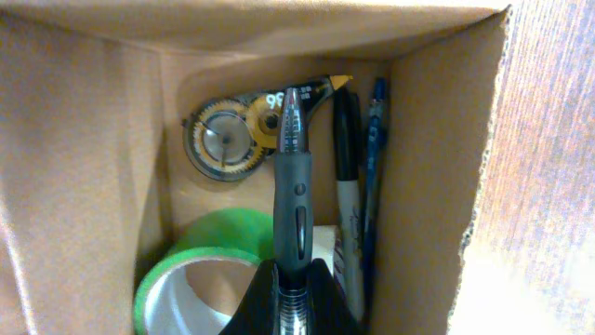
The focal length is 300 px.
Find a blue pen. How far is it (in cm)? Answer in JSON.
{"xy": [378, 98], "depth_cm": 16.5}
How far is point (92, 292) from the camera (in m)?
0.13
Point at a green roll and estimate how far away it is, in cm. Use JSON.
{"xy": [228, 235], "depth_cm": 16.0}
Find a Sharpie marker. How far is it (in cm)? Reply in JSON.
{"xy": [344, 122], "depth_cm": 16.9}
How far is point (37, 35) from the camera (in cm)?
9.8
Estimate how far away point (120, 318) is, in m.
0.15
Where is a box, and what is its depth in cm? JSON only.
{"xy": [114, 65], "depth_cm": 13.6}
